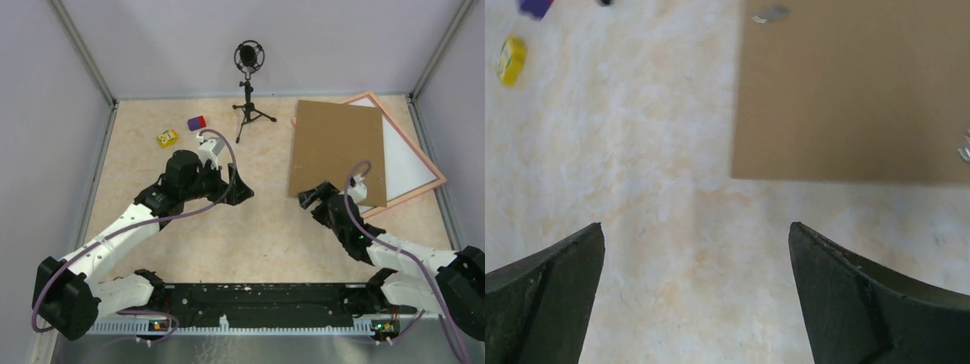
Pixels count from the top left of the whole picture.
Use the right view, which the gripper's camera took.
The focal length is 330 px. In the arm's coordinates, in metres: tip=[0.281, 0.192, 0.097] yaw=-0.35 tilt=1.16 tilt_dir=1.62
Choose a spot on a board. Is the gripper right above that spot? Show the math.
Board: at (884, 91)
Going straight down, the gripper lands at: (790, 229)
Error right in the picture ≈ 0.062 m
Error up in the picture ≈ 0.078 m
Picture right, in the arm's axes = (cos(yaw), sin(yaw)) = (cos(-0.35), sin(-0.35)) = (0.939, -0.343)
Picture up, in the arm's axes = (-sin(yaw), cos(yaw)) = (0.343, 0.939)
Move = error right · picture right + error up · picture up = 0.062 · (0.939, -0.343) + 0.078 · (0.343, 0.939) = (0.085, 0.052) m
Goal = tip + move = (0.281, 0.192) + (0.085, 0.052) = (0.366, 0.244) m
Distance to move = √(0.085² + 0.052²) = 0.100 m
Lined up (within 0.02 m)? 0.100 ≥ 0.02, so no
